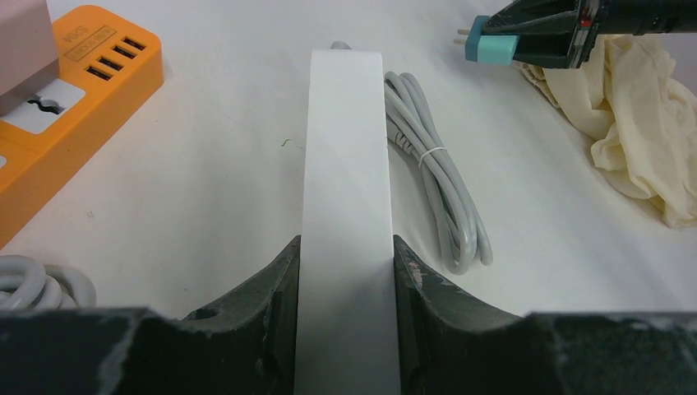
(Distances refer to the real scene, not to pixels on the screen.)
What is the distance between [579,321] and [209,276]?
7.38 inches

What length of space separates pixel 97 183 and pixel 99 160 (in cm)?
1.6

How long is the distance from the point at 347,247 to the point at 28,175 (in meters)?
0.15

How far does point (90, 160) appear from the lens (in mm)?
195

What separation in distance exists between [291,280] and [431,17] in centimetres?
43.9

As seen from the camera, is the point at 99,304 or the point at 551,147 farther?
the point at 551,147

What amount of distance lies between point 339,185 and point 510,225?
0.23m

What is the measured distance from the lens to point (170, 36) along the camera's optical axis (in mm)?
261

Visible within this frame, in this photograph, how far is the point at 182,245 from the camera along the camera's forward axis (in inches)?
7.57

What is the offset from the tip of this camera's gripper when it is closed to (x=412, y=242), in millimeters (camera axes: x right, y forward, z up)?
(44, 106, -13)

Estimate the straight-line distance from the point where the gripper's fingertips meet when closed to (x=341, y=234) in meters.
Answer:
0.03

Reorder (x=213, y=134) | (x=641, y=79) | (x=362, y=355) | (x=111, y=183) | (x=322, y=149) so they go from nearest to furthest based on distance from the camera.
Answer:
(x=362, y=355) → (x=322, y=149) → (x=111, y=183) → (x=213, y=134) → (x=641, y=79)

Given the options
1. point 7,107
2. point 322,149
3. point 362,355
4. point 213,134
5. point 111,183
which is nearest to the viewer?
point 362,355

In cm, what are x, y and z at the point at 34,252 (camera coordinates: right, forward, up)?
(-14.9, 16.4, -2.5)

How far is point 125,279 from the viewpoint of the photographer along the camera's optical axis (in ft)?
0.57

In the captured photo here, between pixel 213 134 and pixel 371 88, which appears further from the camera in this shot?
pixel 213 134

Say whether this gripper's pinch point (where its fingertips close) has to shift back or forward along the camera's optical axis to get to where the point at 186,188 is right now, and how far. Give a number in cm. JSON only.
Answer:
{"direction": "forward", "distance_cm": 6.0}

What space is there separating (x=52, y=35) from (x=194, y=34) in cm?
12.3

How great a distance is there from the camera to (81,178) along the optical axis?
0.617 feet

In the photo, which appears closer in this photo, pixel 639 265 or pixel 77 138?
pixel 77 138

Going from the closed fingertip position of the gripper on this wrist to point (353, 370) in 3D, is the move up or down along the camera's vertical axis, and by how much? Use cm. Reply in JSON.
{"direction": "down", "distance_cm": 3.1}

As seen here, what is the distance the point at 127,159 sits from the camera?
0.667 feet

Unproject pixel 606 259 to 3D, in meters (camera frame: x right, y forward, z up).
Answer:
(0.242, 0.338, -0.058)

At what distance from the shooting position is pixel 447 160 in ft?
0.88

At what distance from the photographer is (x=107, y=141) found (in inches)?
8.01

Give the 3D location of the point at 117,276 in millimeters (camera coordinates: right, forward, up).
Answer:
(-116, 173, -38)

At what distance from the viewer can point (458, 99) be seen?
1.220ft
